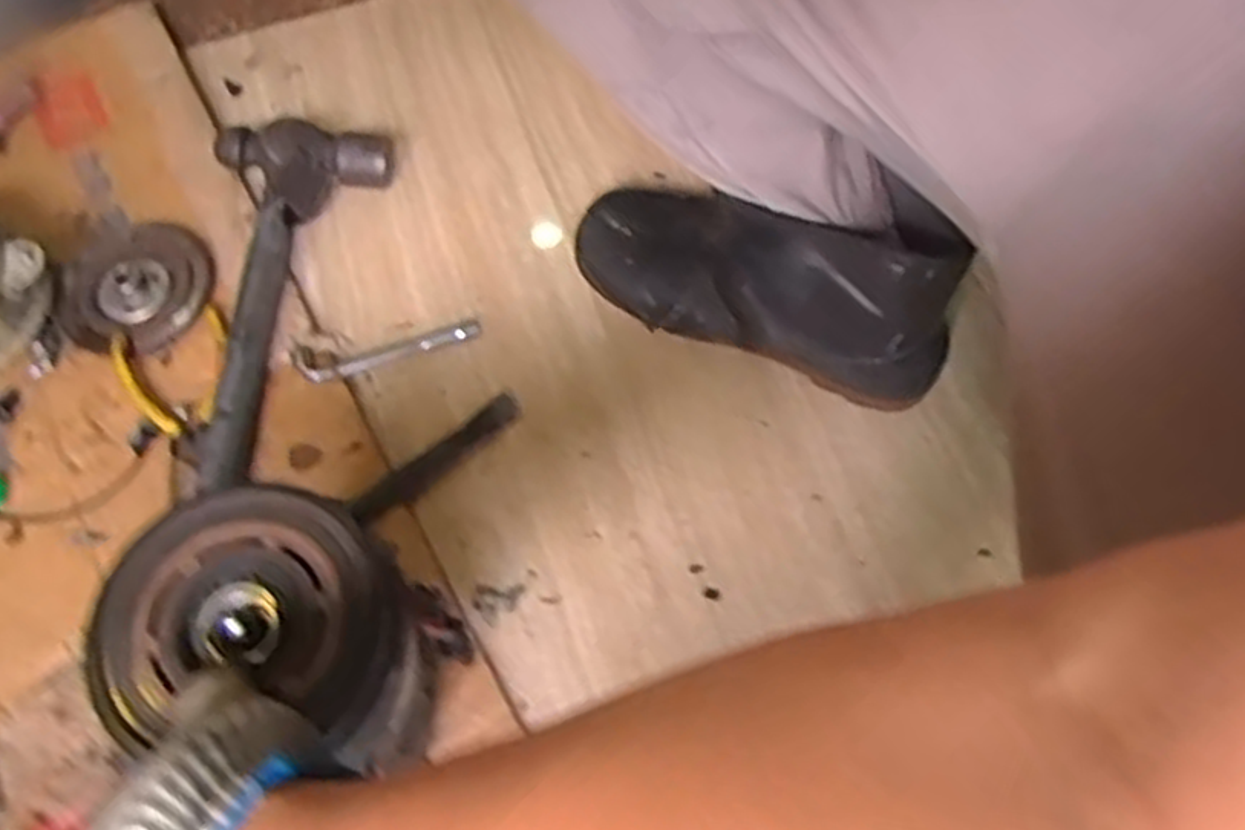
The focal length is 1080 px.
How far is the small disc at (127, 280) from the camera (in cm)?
70.3
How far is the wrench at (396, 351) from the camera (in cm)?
68.5
